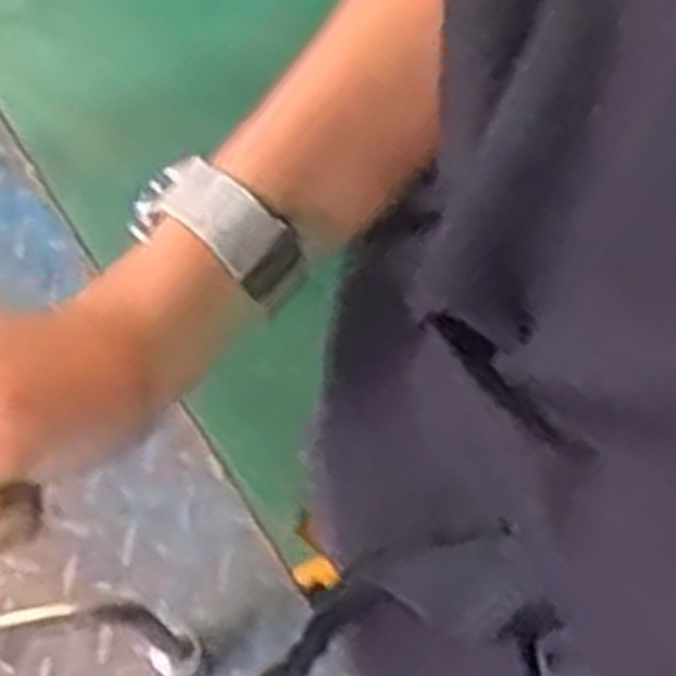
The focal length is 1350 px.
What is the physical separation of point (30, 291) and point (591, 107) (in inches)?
20.52

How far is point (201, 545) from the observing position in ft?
2.460

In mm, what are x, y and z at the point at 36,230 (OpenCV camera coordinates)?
(-182, -65, 800)

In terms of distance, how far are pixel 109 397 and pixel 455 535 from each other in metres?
0.107

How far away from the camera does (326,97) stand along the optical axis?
0.428 metres

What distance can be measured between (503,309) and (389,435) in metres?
0.114

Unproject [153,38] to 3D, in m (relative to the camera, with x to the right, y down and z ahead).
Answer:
(-0.232, -0.378, 1.681)

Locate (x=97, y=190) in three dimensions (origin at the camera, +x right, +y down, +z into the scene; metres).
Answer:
(-0.274, -0.168, 1.515)

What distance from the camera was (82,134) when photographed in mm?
1559

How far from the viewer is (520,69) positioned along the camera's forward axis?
344mm

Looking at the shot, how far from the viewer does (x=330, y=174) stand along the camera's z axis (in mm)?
419

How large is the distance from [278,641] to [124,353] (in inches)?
15.03

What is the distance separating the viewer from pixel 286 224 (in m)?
0.415

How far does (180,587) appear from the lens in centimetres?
74.0

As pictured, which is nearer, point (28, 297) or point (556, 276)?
point (556, 276)

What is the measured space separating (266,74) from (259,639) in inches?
45.98

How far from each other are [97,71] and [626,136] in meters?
1.369

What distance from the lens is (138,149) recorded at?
161.8 centimetres

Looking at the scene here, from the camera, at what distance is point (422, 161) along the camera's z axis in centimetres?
43.1
